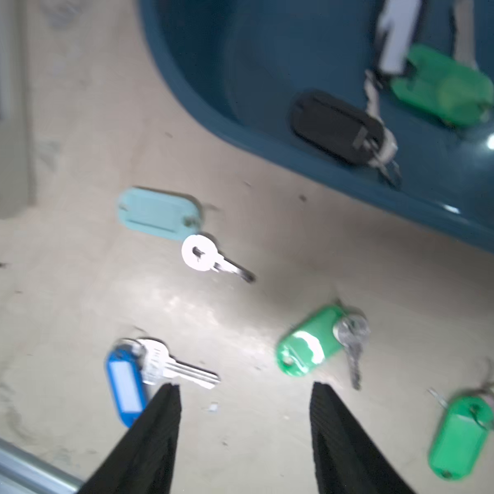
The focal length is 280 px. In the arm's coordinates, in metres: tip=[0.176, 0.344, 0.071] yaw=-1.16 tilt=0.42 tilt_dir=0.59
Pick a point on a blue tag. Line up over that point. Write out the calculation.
Blue tag: pixel (126, 385)
Where the gripper would land: (256, 334)
Gap right in the image ≈ -0.076 m
Gap up in the image ≈ -0.031 m
Image right, in the arm's axes = (cos(yaw), sin(yaw)) = (cos(-1.16), sin(-1.16)) = (0.399, -0.917)
Image up, in the arm's axes = (-sin(yaw), cos(yaw)) = (0.917, 0.399)
Move = gap right × image right + gap up × image up = -0.076 × (0.399, -0.917) + (-0.031) × (0.917, 0.399) = (-0.059, 0.057) m
Target = tip + move = (0.176, 0.344) + (-0.059, 0.057) = (0.117, 0.401) m
Distance to move = √((-0.059)² + 0.057²) = 0.082 m
Lined up already (within 0.02 m)? 0.082 ≥ 0.02, so no
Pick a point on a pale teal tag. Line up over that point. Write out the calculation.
Pale teal tag: pixel (159, 213)
Where the gripper would land: (256, 334)
Gap right in the image ≈ -0.055 m
Gap up in the image ≈ 0.064 m
Image right, in the arm's axes = (cos(yaw), sin(yaw)) = (cos(-1.16), sin(-1.16)) = (0.399, -0.917)
Image up, in the arm's axes = (-sin(yaw), cos(yaw)) = (0.917, 0.399)
Move = gap right × image right + gap up × image up = -0.055 × (0.399, -0.917) + 0.064 × (0.917, 0.399) = (0.037, 0.076) m
Target = tip + move = (0.176, 0.344) + (0.037, 0.076) = (0.213, 0.420) m
Distance to move = √(0.037² + 0.076²) = 0.085 m
Lined up already (within 0.02 m)? 0.085 ≥ 0.02, so no
